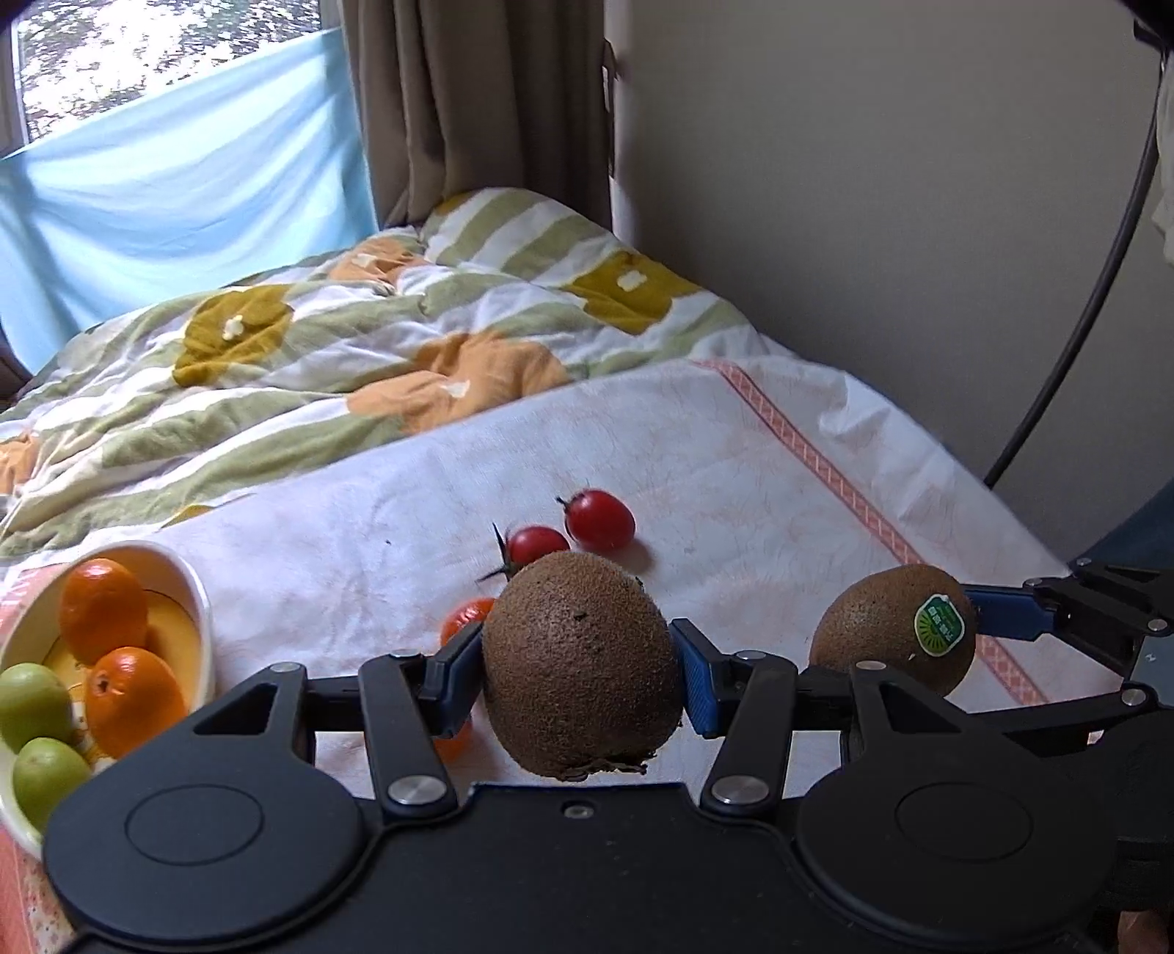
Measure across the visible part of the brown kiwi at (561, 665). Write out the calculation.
Physical size ≈ 4.6 cm
Opposite edges: (485, 681), (674, 643)
Apparent size = √((674 − 485)² + (681 − 643)²) = 193 px
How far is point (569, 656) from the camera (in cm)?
11.7
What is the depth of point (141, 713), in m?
0.174
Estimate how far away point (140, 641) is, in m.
0.218
